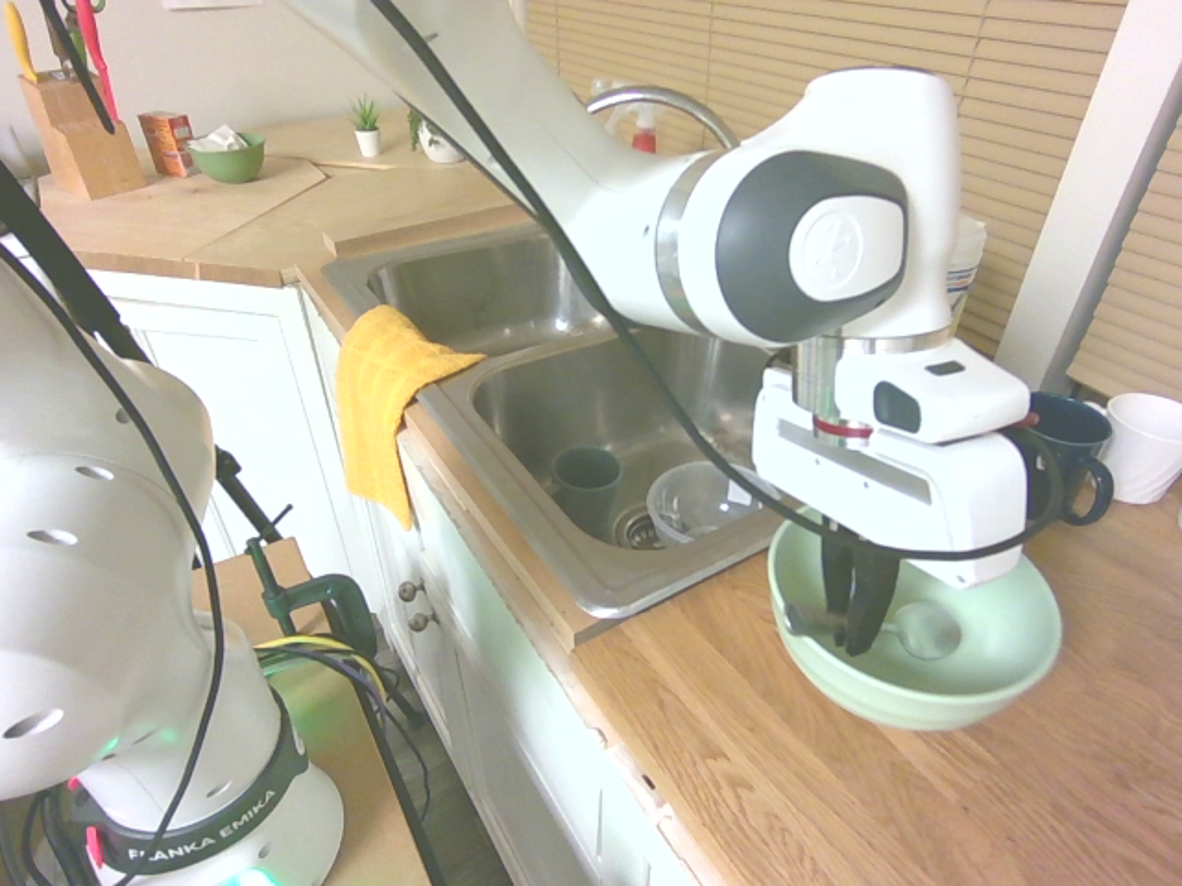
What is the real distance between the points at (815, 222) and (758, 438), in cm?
23.3
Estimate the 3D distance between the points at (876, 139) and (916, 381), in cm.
11.9
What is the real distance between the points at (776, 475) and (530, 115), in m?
0.29
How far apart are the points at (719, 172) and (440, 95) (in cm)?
12.8
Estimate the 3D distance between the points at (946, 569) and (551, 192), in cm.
28.6
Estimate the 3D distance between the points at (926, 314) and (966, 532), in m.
0.12
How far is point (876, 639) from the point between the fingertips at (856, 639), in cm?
1.4
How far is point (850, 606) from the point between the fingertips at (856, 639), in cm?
3.5
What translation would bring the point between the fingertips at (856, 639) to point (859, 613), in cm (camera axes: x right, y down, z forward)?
-0.8, -2.4, -2.7
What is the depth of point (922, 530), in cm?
38.8
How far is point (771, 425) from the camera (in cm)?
50.8
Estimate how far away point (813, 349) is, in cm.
40.6
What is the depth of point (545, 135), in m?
0.37
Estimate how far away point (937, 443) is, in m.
0.36
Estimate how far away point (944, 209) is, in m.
0.37
